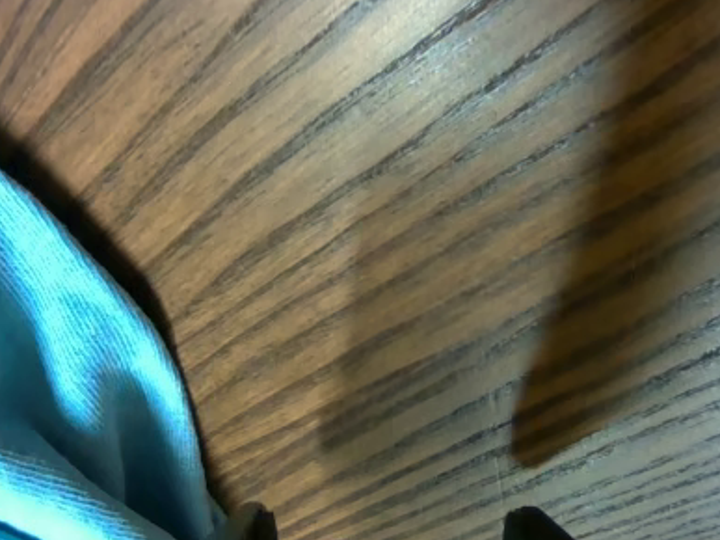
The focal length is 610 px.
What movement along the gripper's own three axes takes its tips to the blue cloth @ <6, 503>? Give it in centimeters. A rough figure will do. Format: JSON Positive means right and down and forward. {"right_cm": -6, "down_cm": 0, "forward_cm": 1}
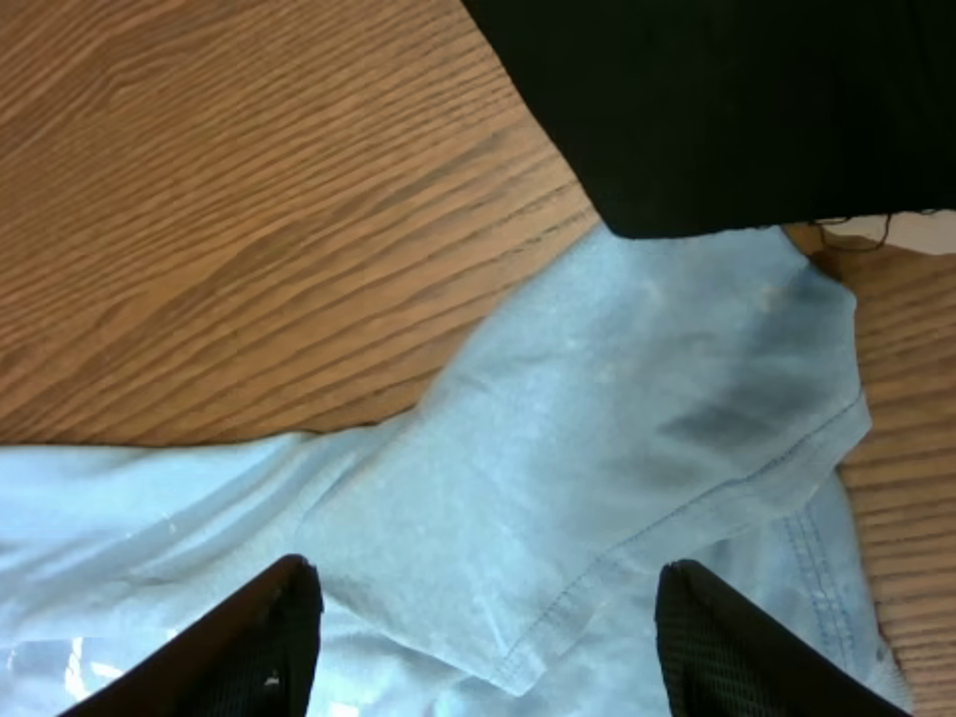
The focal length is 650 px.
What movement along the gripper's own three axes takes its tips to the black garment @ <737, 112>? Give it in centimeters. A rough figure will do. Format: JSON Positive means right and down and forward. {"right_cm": 4, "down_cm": -6, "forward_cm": 4}
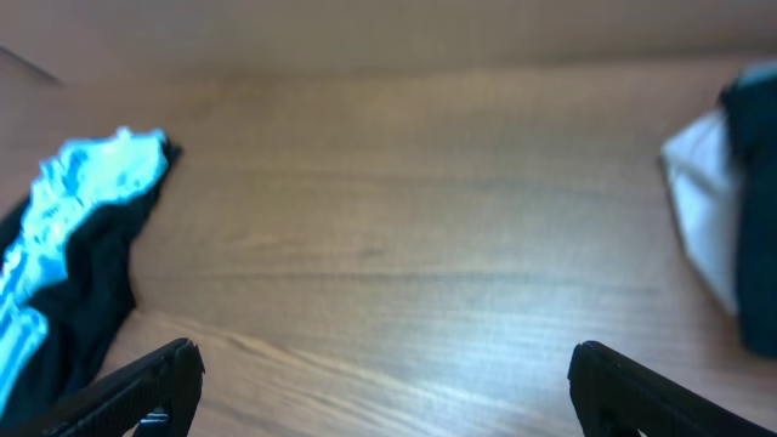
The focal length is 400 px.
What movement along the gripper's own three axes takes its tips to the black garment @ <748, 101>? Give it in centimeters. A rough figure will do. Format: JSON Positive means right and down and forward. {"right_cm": 27, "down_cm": -3, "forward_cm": 23}
